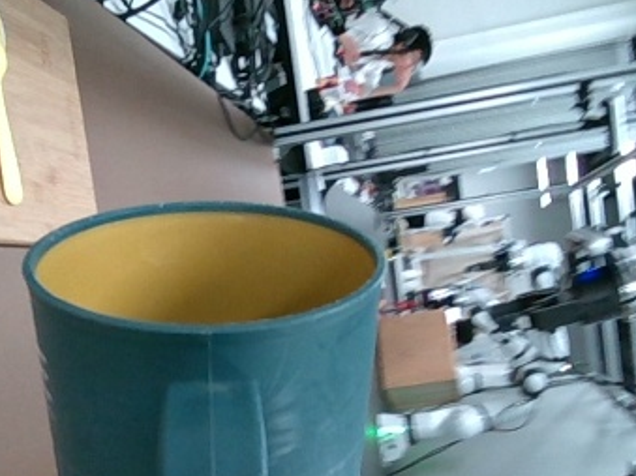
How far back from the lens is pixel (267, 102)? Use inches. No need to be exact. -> 68 inches.
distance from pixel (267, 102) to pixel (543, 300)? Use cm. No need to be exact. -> 91 centimeters.
